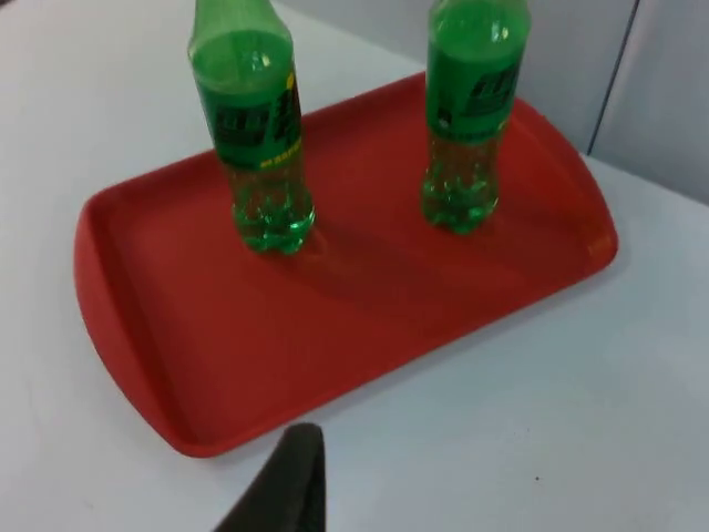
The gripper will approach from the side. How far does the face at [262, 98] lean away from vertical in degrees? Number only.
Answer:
5
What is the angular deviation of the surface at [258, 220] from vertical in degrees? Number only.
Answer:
5
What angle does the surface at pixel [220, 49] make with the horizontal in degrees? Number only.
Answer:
62
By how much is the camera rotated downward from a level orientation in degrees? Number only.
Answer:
52
